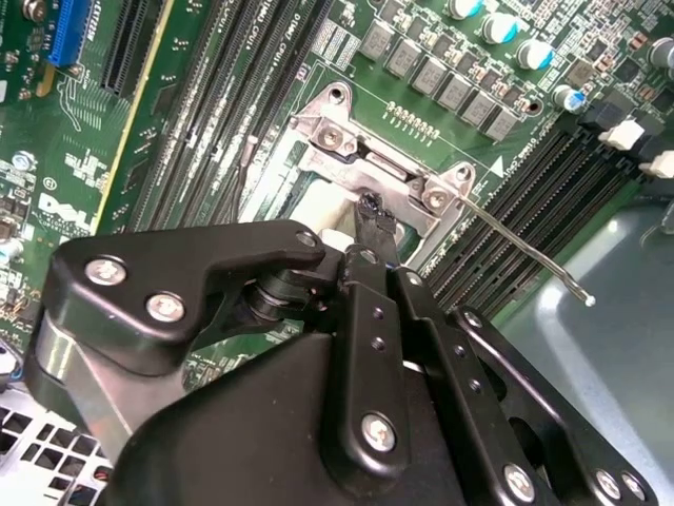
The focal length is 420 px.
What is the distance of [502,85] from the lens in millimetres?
142

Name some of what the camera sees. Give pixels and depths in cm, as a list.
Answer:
- lever (531,251): 16.9 cm

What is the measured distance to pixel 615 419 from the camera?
0.133m

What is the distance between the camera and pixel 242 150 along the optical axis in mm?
155

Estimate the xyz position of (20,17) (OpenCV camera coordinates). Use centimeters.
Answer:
(-8.6, -6.3, 11.2)

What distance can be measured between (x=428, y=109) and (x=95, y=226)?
0.120 m

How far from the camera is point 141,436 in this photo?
5.4 centimetres

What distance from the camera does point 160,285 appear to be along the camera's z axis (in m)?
0.072

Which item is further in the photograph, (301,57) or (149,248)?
(301,57)

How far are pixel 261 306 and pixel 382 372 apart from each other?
4.5cm

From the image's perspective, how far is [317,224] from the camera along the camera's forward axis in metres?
0.163

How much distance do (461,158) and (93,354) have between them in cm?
13.5

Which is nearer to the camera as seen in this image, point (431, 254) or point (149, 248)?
point (149, 248)

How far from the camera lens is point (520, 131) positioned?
5.91 inches

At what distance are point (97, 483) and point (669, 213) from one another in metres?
0.313

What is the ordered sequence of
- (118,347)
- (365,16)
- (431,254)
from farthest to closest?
(431,254) → (365,16) → (118,347)

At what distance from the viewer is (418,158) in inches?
6.15

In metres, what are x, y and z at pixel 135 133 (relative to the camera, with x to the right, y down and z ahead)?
(-0.061, -0.036, 0.126)
